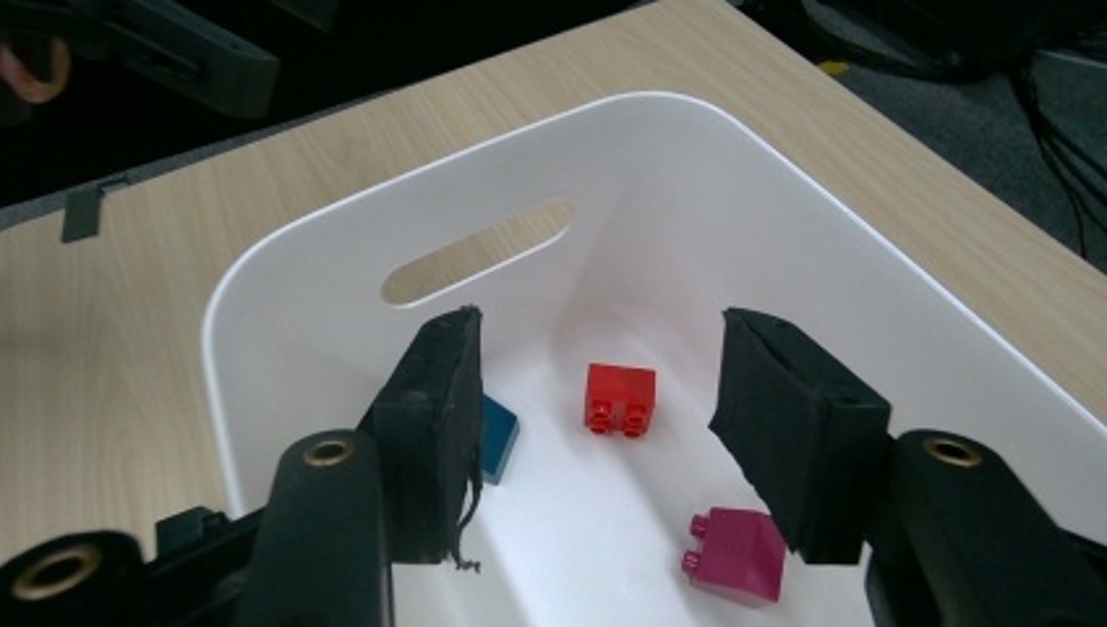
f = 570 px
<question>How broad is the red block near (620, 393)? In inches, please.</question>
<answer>about 1.3in</answer>
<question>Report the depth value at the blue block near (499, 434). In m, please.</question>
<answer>about 0.266m</answer>
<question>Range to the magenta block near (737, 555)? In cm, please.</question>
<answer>about 22.5cm</answer>
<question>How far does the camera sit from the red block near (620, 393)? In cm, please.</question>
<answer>about 25.9cm</answer>
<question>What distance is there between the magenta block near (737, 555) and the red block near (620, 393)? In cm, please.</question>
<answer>about 8.1cm</answer>
